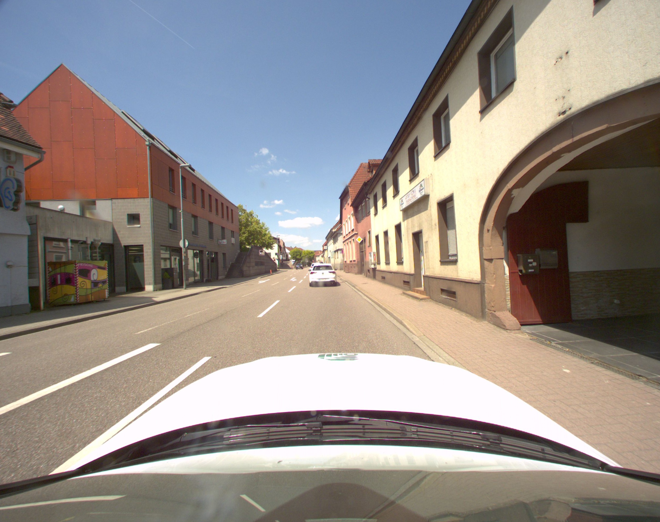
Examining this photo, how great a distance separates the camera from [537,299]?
512 cm

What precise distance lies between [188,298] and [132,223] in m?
7.24

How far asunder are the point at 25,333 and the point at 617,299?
48.0ft

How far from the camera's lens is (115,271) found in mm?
15767

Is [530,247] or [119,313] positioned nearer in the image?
[530,247]

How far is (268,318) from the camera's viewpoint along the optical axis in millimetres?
6910

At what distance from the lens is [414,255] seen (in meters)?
9.40

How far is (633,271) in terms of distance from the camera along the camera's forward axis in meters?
5.36

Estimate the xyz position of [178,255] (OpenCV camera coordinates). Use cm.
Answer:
(-1211, -35, 1919)

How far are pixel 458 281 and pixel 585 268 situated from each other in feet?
8.24

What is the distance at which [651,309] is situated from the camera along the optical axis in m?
5.36

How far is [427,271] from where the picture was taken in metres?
8.23

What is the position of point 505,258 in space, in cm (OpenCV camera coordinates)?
(366, -2, 531)

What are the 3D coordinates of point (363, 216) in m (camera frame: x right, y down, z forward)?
(2.50, -3.72, 21.34)

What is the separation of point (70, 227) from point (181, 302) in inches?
298

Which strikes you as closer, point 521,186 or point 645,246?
point 521,186

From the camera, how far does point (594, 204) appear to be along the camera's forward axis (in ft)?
17.8

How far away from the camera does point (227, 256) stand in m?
29.5

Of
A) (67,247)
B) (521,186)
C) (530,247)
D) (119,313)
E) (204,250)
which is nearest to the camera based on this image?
(521,186)

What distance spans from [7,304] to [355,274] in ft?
68.8

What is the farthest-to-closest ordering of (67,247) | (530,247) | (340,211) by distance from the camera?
(340,211) → (67,247) → (530,247)

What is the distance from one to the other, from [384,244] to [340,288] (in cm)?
357

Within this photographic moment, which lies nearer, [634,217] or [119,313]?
[634,217]
